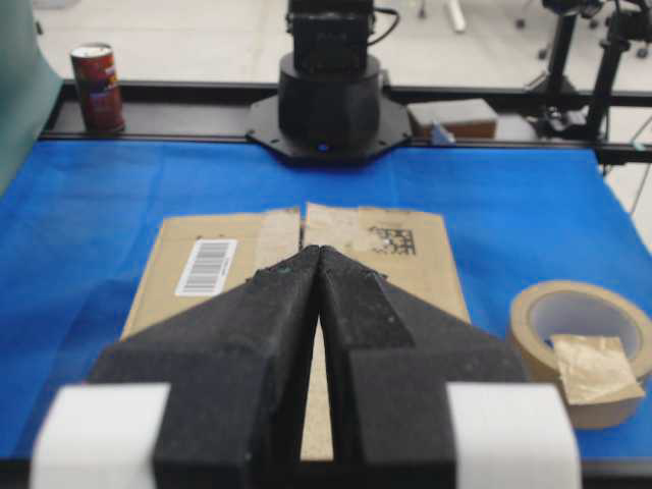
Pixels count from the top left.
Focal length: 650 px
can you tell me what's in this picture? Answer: a dark gripper with white pads reaches over a blue-covered table holding a flattened piece of cardboard and a roll of tape, with a can and a black robot base at the back.
Guess how far the can @ [98, 86] is from the lens. Answer: 820 mm.
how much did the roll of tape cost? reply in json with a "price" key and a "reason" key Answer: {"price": null, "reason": "can't tell what the tape cost from a photo"}
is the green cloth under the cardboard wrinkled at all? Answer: the cloth under the cardboard is actually blue, and it does look a bit wrinkled.
